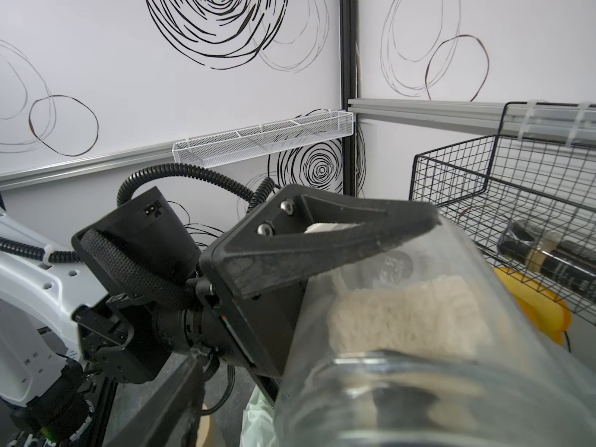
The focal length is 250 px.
<question>How far does the camera sit from point 564,279, in centimetres?</question>
<answer>about 23.3 cm</answer>
<question>Please tell me the depth of point 244,322 as seen from the camera. (Unit: centimetres)</question>
<answer>about 10.8 cm</answer>
<question>Between point 480,127 and point 377,155, what's closest to the camera?</question>
<answer>point 480,127</answer>
<question>Point 32,193 is how far from point 390,388, in centimetres?</question>
<answer>about 79.4 cm</answer>
<question>Point 390,388 is how far from the camera, in centimetres?</question>
<answer>about 6.2 cm</answer>
<question>How far away does point 341,65 sit from the point where this was shot, in centimetres?</question>
<answer>about 67.8 cm</answer>
